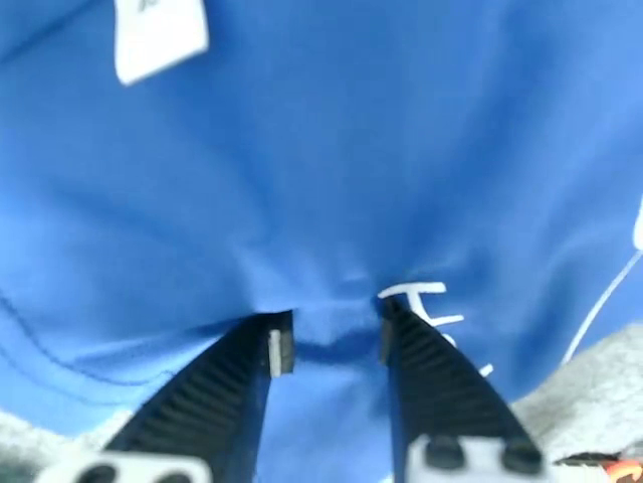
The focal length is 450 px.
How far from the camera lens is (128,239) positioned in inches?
3.94

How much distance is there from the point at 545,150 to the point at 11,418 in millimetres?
162

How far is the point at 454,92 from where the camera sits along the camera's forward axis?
97 millimetres

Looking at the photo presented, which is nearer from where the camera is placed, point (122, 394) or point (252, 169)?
point (252, 169)

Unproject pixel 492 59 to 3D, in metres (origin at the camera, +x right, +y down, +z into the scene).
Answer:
(0.036, -0.038, 0.096)

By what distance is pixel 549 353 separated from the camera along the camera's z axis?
0.480 ft

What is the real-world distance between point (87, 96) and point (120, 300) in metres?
0.047

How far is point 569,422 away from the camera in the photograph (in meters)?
0.204

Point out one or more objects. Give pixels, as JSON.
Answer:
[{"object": "white label", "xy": [162, 35]}]

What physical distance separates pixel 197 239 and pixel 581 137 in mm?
93

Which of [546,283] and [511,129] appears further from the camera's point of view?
[546,283]

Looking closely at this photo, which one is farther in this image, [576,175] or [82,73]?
[576,175]

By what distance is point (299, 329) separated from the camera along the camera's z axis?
123mm

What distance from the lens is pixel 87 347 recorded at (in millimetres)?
112

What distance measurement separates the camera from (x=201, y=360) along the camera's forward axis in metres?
0.102

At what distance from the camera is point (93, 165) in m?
0.090

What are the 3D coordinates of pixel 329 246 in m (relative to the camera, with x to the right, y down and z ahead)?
(0.002, 0.001, 0.111)
